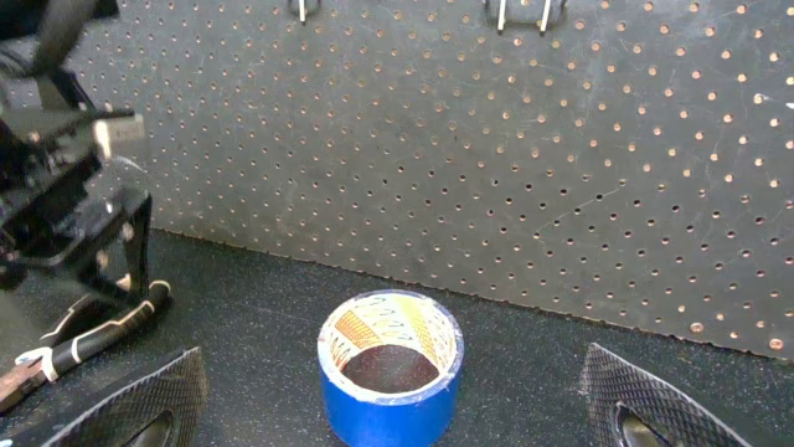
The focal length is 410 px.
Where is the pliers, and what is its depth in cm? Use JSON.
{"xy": [70, 345], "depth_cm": 27.8}
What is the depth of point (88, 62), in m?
0.397
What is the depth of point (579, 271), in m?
0.330
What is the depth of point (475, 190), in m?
0.332
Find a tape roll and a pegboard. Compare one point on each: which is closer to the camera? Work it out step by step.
Tape roll: at (387, 317), depth ≈ 27.1 cm
Pegboard: at (547, 171), depth ≈ 31.2 cm
Depths: 27.1 < 31.2
Closer to the camera: tape roll
